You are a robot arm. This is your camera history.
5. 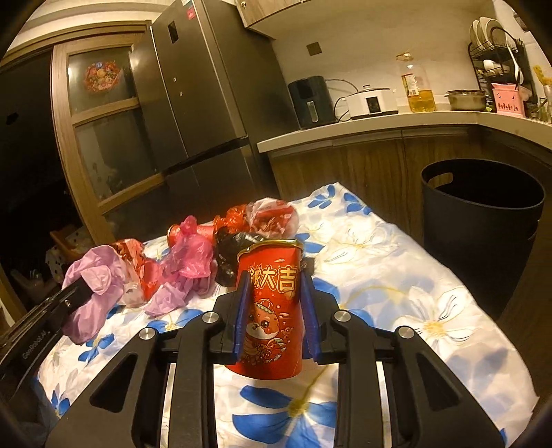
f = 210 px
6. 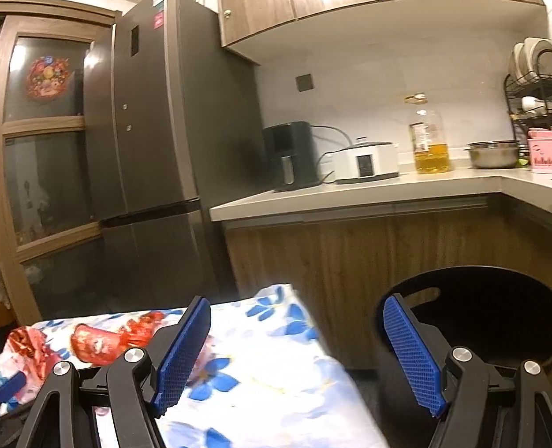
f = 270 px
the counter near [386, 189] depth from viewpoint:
729 mm
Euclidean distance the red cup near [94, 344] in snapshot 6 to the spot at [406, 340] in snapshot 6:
397 mm
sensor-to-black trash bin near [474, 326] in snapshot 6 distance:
293 mm
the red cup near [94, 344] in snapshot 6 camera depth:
298 mm
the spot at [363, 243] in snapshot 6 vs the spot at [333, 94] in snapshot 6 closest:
the spot at [363, 243] in snapshot 6
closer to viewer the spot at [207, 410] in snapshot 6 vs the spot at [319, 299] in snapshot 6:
the spot at [207, 410] in snapshot 6
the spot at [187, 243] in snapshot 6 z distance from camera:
928 mm
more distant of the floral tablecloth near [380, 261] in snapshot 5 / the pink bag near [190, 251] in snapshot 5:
the pink bag
